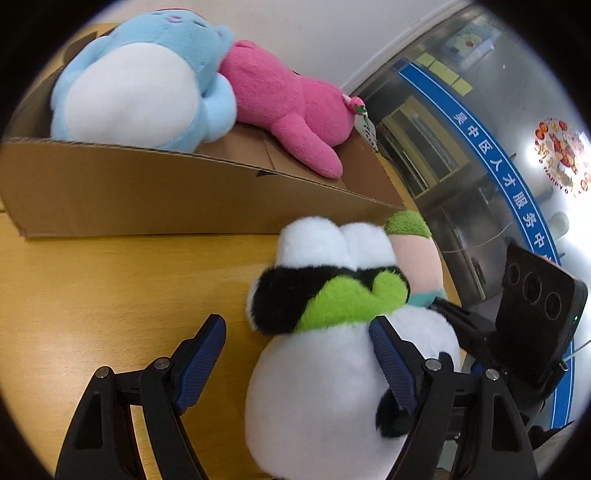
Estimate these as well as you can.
1. Need depth of the cardboard box at (148,192) from the camera. Tell me briefly.
Depth: 10.0 centimetres.
2. Check whether the distance from the camera to the pink plush at (284,107) exceeds 40 centimetres. Write 1 for yes and 0 for no.
0
3. 7 centimetres: is the yellow table at (111,288) farther than that from the camera? Write 1 for yes and 0 for no.
1
4. Could you check if pixel (118,340) is closer to the camera than 5 centimetres? Write 1 for yes and 0 for no.
0
5. Quick one: pixel (113,158) nearer the lens than pixel (296,190)? Write 1 for yes and 0 for no.
1
6. Tell me how far it is between the pink plush at (284,107) and the yellow table at (111,288). Tell me briefly.
Straight line: 27.5 centimetres.
7. How much distance separates the camera from pixel (185,312)? Tell me briefly.
Close to 13.8 centimetres.
